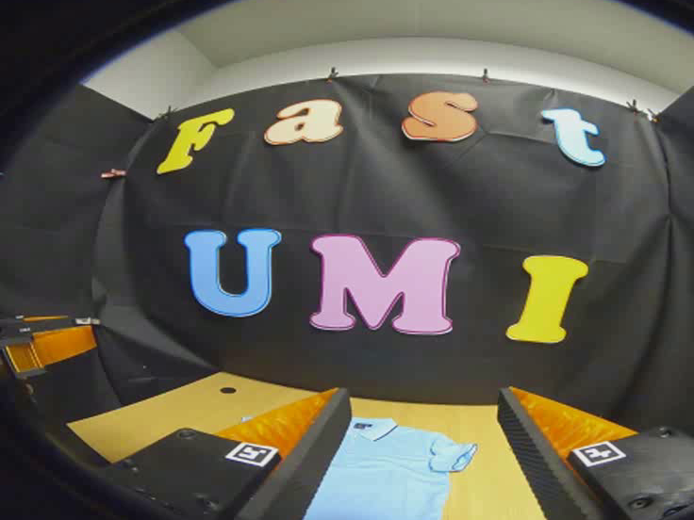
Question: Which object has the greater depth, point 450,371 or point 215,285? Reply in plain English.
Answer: Comparing how far point 450,371 and point 215,285 are from the camera, the farther is point 215,285.

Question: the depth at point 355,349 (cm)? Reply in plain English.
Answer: From where the picture was taken, point 355,349 is about 77.1 cm away.

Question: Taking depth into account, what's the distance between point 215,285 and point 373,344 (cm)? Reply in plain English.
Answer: The 3D distance between point 215,285 and point 373,344 comes to 50.0 cm.

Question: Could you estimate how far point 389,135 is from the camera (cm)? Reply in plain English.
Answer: From the viewpoint of this photo, point 389,135 is 73.6 cm away.

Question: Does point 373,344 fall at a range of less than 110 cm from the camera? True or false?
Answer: True

